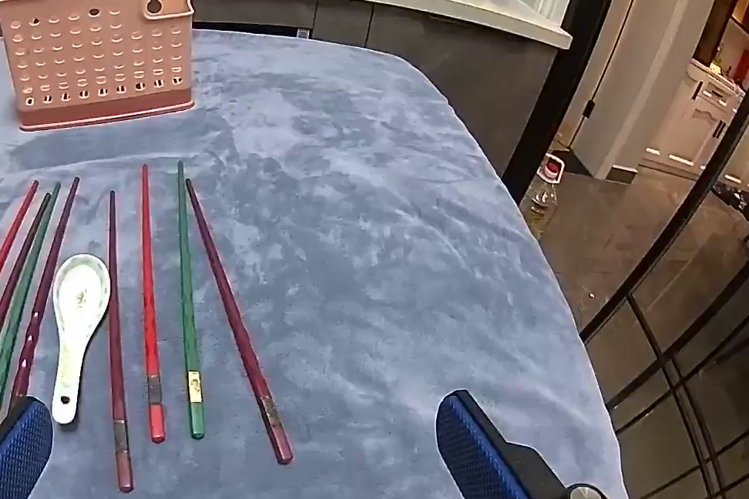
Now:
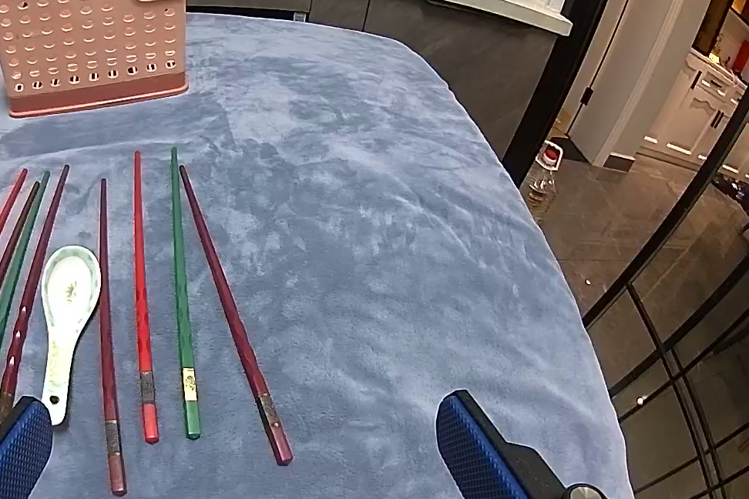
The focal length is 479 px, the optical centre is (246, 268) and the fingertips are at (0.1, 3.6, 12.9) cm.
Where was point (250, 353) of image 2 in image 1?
[252, 357]
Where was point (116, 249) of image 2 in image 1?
[125, 258]
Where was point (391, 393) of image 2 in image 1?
[388, 396]
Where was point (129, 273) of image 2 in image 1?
[136, 281]
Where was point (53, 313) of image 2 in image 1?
[64, 319]
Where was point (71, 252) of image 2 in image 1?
[81, 261]
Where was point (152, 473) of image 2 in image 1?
[157, 471]
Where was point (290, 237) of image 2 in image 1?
[291, 248]
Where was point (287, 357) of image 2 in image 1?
[288, 361]
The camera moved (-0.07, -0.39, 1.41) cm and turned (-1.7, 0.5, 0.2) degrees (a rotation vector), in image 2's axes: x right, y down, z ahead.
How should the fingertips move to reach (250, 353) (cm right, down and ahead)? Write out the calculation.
Match in image 1: (252, 357)
Lens distortion: small
With the camera's turn undone = (252, 357) rotated by (1.7, -0.5, -0.2) degrees = (248, 342)
Parallax in y = 342 - 353 = -11 px
Pixels from centre = 342 - 268 = 74 px
Depth = (focal length * move down - pixels from centre * move ahead) / parallax = (479 * (-0.39) - 74 * 1.41) / (-11) = (-186.81 - 104.34) / (-11) = -291.15 / (-11) = 26.5 cm
Right of the camera = (x - centre x) * depth / focal length = (250 - 246) * 26.5 / 479 = 0.2 cm
Down from the camera = (y - centre y) * depth / focal length = (353 - 268) * 26.5 / 479 = 4.7 cm
From the fingertips = (right, down, depth) - fingertips = (0.2, 4.7, 26.5) - (0.1, 3.6, 12.9) = (0.1, 1.1, 13.6) cm
Would the fingertips close on that exact spot? no
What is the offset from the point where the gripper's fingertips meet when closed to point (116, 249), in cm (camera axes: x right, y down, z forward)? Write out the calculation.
Match in image 1: (125, 258)
Lens distortion: small
With the camera's turn undone = (125, 258) rotated by (1.7, -0.5, -0.2) degrees = (120, 244)
Parallax in y = 244 - 249 = -5 px, too small to triangulate
Depth ~ 32.1 cm
Right of the camera ~ -8.9 cm
Down from the camera ~ -1.3 cm
From the fingertips = (right, down, depth) - fingertips = (-8.9, -1.3, 32.1) - (0.1, 3.6, 12.9) = (-9.0, -4.9, 19.2) cm
Would the fingertips close on that exact spot? no
